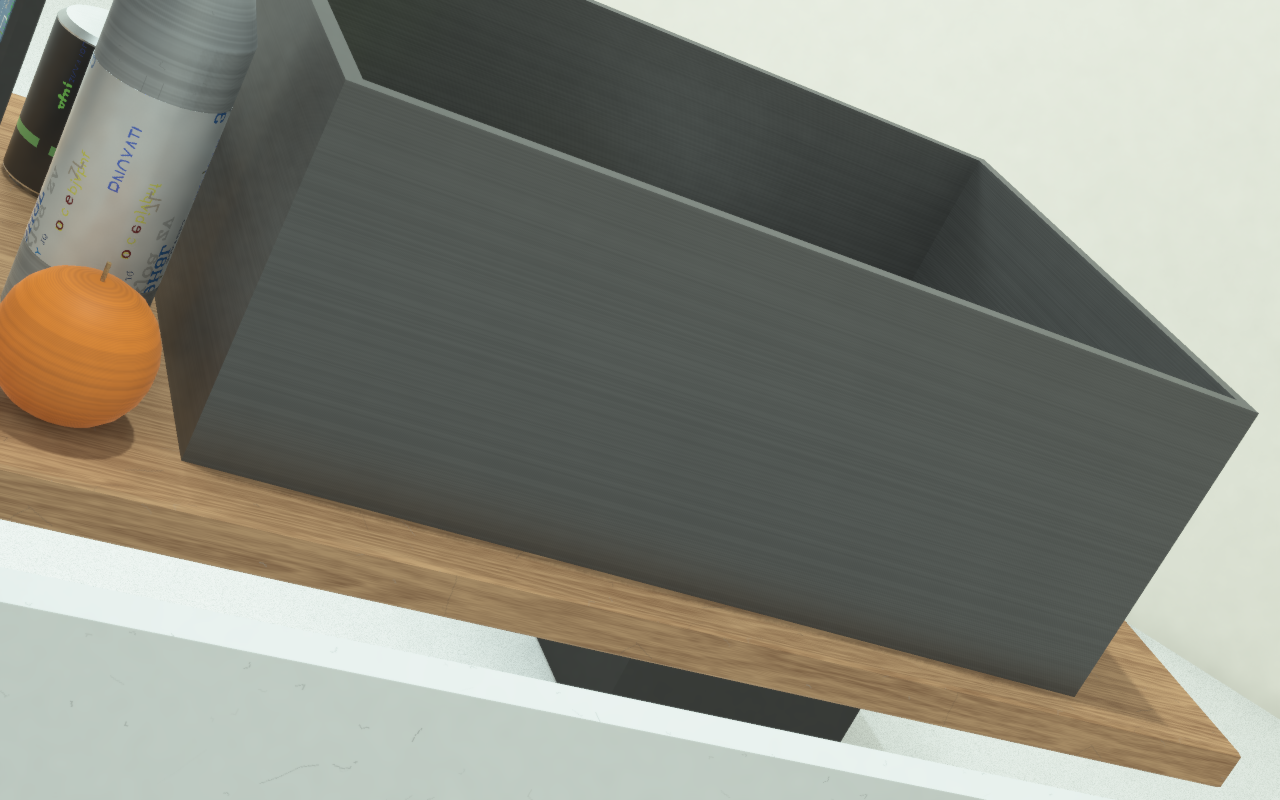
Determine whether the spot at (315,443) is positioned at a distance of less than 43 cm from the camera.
No
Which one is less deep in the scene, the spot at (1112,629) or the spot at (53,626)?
The spot at (53,626)
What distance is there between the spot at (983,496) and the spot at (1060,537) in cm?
Roughly 6.7 cm
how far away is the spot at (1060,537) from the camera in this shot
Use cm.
Roughly 121.7 cm
